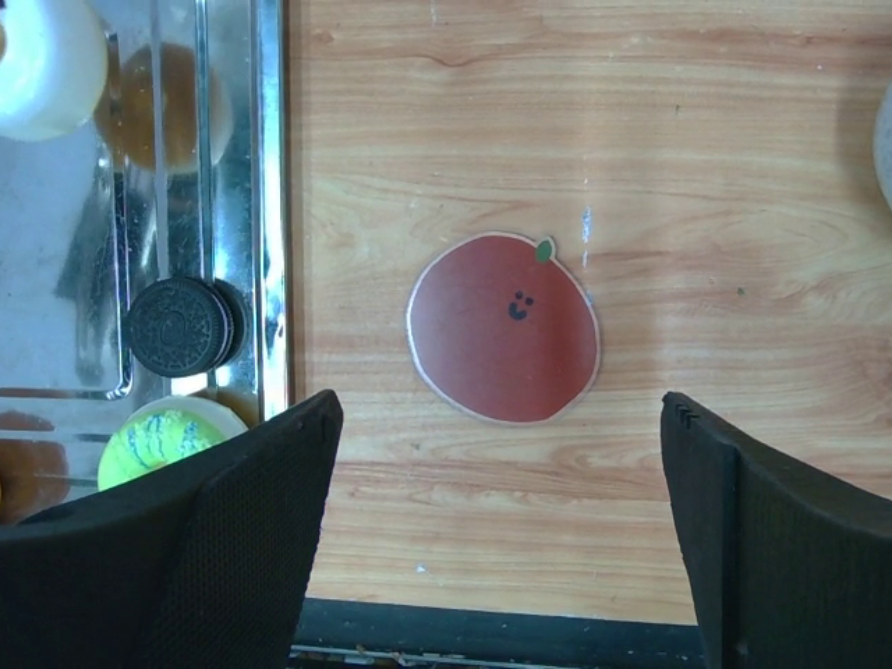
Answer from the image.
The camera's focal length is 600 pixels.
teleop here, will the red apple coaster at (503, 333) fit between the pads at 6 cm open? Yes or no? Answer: No.
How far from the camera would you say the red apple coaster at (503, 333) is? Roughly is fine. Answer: 11 in.
